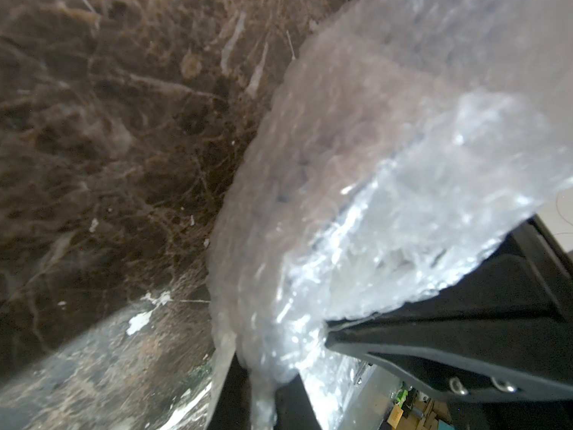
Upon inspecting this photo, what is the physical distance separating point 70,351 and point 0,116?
0.073 meters

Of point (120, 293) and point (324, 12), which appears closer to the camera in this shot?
point (120, 293)

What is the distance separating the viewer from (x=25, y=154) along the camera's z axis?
2.42 inches

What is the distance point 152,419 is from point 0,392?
0.067 meters

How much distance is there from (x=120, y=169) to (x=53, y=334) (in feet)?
0.183

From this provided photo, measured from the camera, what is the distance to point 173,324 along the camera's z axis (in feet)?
0.373

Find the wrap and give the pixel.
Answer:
(353,187)

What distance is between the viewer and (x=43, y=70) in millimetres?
60

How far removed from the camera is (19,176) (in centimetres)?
6.1

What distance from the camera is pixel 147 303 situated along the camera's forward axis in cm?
10.0

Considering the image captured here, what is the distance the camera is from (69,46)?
6.3 centimetres

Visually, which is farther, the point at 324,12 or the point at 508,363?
the point at 324,12

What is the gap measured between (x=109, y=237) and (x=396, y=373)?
0.445 ft

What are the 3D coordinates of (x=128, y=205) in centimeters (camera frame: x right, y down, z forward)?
(-5.6, -0.3, 8.5)

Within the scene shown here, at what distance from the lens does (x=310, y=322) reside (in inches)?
2.83

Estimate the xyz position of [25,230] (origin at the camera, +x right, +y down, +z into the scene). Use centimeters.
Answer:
(-7.4, 0.4, 6.5)

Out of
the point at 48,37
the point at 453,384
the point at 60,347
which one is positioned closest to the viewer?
the point at 48,37

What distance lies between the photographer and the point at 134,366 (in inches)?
4.06
